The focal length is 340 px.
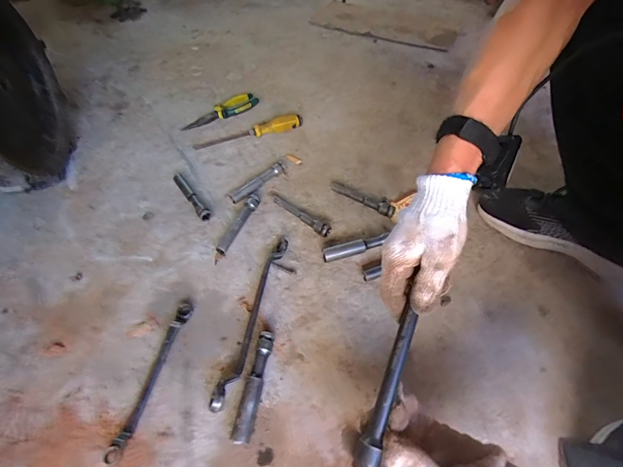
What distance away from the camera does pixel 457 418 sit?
1.394ft

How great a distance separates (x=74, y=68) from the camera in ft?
3.204

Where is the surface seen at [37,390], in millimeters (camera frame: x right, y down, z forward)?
(-352, 202, 434)

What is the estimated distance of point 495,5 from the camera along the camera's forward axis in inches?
54.74

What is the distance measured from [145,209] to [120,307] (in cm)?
20.1

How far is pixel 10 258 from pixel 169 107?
0.485m

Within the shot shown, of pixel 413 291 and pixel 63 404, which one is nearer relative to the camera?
pixel 413 291

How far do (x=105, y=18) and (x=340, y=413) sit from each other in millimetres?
1465

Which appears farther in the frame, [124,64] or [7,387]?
[124,64]

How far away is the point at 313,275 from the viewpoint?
0.545 meters

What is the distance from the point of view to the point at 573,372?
460 mm

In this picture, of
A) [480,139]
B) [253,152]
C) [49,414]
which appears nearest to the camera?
[480,139]

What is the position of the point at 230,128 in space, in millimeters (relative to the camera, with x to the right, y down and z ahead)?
(-194, -251, 809)

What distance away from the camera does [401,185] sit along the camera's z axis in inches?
27.28

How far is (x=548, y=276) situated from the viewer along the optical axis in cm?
55.2

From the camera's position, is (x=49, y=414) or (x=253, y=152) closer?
(x=49, y=414)

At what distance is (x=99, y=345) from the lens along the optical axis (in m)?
0.469

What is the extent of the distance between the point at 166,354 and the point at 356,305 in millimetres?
277

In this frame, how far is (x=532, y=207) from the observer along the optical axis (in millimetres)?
570

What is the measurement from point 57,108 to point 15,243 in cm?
33.0

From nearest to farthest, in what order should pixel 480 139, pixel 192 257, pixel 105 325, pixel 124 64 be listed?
1. pixel 480 139
2. pixel 105 325
3. pixel 192 257
4. pixel 124 64

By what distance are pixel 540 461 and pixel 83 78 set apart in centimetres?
127.0

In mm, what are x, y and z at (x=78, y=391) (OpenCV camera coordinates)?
(-298, 202, 432)
